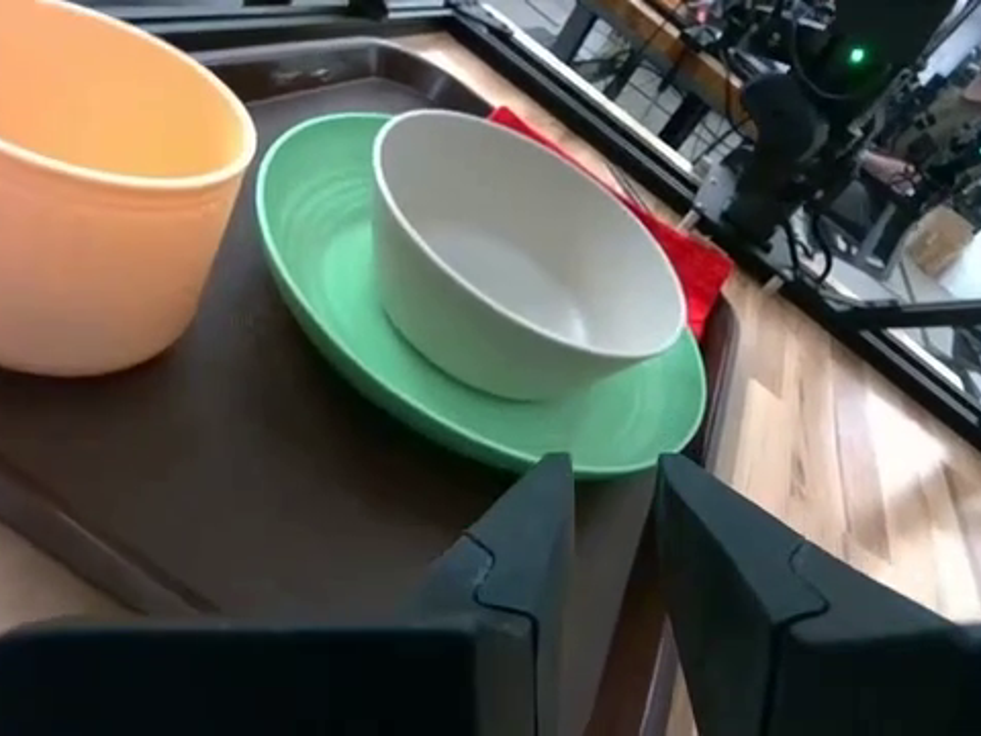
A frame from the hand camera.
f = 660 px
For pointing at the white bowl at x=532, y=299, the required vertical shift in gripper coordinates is down.
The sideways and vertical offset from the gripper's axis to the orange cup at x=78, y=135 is 18.1 cm left and 5.6 cm up.
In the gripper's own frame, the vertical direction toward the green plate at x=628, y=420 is down.
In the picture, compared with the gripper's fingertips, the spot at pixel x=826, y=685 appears lower.
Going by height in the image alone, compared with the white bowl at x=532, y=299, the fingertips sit lower.
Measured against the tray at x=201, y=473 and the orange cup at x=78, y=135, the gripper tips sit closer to the tray.
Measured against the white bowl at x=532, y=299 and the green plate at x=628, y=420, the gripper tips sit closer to the green plate.
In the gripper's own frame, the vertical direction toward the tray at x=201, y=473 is down.
